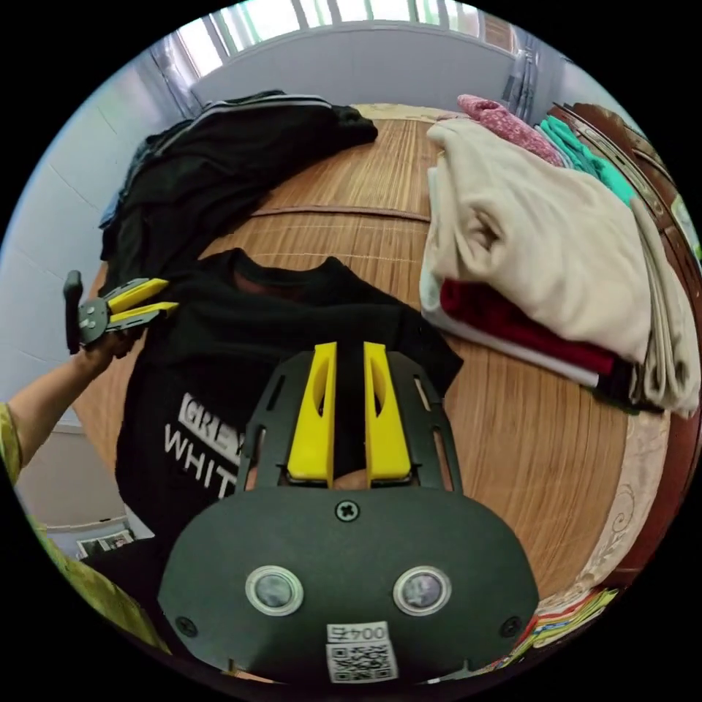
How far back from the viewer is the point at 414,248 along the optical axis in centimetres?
26.9

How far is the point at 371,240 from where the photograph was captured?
0.921 feet

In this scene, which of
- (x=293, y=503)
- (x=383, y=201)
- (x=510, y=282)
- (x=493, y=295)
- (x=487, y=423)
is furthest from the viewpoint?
(x=383, y=201)

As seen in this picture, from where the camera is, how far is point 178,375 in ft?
0.831

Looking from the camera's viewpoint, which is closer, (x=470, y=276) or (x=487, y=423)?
(x=470, y=276)

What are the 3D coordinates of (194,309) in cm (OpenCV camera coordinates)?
(-26.1, -7.7, 27.0)

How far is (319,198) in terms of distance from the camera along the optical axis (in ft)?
1.027

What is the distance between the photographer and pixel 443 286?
17.1cm

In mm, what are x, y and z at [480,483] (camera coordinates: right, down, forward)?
(159, 160, 197)

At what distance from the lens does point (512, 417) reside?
0.691 ft

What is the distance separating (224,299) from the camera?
0.266m

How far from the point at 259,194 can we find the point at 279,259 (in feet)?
0.643

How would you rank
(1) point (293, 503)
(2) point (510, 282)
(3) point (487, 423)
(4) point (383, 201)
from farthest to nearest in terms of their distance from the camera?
(4) point (383, 201)
(3) point (487, 423)
(2) point (510, 282)
(1) point (293, 503)

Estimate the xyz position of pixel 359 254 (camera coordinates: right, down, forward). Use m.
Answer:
(0.008, -0.150, 0.278)

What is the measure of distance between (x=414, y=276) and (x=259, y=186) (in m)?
0.375

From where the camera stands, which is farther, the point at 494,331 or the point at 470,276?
the point at 494,331

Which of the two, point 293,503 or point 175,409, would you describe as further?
point 175,409

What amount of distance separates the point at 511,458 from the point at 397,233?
0.360 meters

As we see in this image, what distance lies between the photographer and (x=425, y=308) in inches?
7.91

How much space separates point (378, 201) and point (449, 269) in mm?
276

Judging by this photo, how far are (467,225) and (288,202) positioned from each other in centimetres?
37.8

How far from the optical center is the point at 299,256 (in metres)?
0.291

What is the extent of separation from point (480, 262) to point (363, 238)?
239 mm
